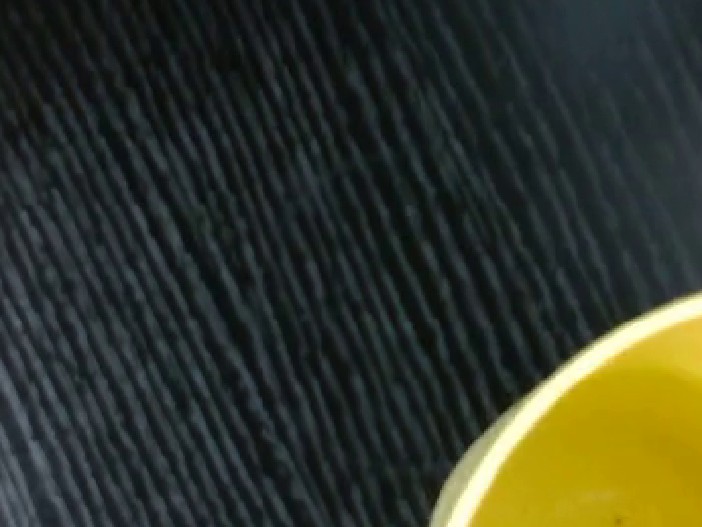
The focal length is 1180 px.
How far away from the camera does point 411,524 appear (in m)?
0.200

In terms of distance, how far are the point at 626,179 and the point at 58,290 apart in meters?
0.101

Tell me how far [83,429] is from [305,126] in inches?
2.59

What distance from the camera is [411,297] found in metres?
0.206

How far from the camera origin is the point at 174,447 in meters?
0.204

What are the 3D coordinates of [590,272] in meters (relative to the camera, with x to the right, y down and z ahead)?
(0.042, 0.002, 0.207)

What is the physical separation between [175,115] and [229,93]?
0.010 m

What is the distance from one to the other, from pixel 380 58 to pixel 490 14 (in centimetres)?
2.1

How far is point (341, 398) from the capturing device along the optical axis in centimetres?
20.4

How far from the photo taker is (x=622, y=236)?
207 millimetres

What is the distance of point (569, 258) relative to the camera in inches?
8.16

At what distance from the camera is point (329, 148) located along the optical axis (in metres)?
0.211

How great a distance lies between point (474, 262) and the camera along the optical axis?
0.207 m

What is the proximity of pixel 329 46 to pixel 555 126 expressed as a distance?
0.140 ft

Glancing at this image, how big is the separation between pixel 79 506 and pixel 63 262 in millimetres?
43

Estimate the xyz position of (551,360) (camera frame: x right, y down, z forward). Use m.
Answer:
(0.035, 0.017, 0.204)

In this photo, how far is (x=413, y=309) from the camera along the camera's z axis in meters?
0.206

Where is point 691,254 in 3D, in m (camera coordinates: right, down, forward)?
(0.059, -0.002, 0.207)
